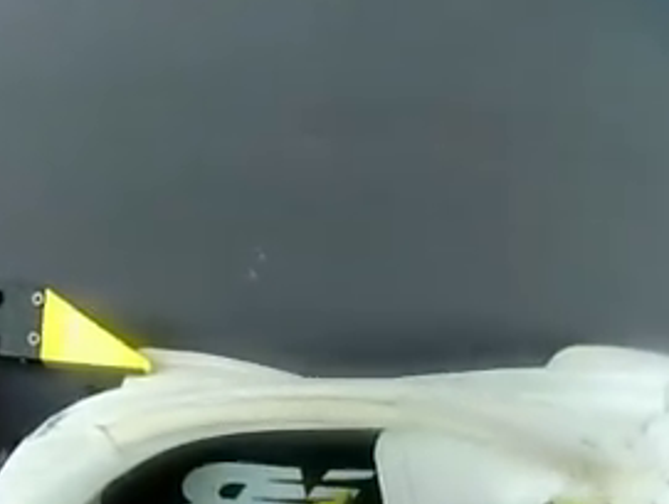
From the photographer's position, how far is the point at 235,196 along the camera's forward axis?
7.72 inches

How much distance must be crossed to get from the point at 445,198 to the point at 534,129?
0.060 metres

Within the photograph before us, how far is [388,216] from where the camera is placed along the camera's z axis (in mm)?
203

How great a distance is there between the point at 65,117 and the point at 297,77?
10.0cm

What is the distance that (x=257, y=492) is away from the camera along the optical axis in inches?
5.40

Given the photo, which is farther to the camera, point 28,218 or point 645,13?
point 645,13

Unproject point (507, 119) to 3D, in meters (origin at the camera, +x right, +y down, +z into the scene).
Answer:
(0.076, -0.062, 0.223)

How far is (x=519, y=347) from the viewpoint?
0.650 feet

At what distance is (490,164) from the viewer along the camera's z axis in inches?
8.51

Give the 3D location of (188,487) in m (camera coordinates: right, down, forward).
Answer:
(-0.044, 0.064, 0.133)

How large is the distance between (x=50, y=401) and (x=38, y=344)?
0.155ft

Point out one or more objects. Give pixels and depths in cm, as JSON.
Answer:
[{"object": "dark insole", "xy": [216, 497], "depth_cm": 13.5}]

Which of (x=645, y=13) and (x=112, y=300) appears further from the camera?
(x=645, y=13)

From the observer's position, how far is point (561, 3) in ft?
0.822

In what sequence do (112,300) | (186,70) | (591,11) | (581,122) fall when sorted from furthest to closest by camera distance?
(591,11) > (581,122) > (186,70) > (112,300)

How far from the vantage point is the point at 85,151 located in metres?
0.191

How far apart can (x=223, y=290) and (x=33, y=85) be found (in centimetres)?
13.0

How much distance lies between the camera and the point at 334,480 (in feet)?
0.457
